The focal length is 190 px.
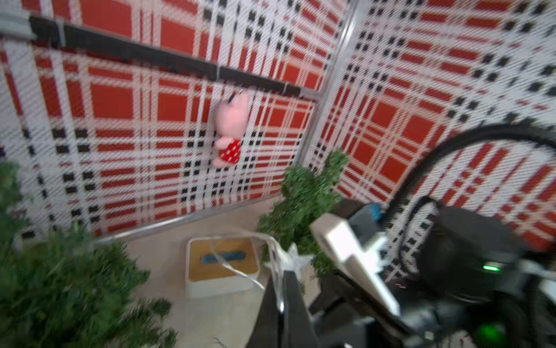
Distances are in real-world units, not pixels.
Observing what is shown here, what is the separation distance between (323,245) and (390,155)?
627mm

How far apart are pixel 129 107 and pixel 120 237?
1.123 feet

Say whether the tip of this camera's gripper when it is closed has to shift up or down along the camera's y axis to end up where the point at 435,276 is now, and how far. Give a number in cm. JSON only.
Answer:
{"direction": "down", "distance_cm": 4.1}

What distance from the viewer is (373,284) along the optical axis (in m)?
0.160

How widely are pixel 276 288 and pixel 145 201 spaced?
0.651 metres

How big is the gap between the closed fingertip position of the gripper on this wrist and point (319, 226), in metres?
0.085

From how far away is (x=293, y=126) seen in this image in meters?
0.827

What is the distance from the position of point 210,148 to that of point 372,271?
583 millimetres

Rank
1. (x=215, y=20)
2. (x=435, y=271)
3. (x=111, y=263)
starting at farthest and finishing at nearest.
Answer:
1. (x=215, y=20)
2. (x=111, y=263)
3. (x=435, y=271)

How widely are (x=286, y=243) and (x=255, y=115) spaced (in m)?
0.406

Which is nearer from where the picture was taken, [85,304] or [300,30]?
[85,304]

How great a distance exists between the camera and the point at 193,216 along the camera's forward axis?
68.6cm

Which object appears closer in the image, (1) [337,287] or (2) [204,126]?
(1) [337,287]

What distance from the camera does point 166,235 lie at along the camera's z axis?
0.579 m

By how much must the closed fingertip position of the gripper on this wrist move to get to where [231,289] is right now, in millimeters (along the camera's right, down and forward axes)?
(-125, 231, 404)

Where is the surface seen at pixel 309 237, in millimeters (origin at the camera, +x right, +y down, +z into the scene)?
(67, 142, 452)

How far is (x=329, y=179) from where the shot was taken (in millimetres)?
438

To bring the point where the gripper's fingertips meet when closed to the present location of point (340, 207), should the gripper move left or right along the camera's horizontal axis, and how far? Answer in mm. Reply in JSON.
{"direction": "right", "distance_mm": 55}

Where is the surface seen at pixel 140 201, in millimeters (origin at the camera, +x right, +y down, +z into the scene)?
(-416, 82, 577)

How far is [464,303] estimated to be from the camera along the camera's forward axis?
170 mm

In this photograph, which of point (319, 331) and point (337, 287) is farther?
point (337, 287)

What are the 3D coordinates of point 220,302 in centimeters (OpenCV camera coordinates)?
(-14.8, 30.0, 48.1)

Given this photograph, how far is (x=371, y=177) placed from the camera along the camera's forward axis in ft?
2.421

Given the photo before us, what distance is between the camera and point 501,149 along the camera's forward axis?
500 millimetres

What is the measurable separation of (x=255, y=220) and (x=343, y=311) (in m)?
0.607

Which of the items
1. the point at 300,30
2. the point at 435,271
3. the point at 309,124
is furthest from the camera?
the point at 309,124

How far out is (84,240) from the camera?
0.611ft
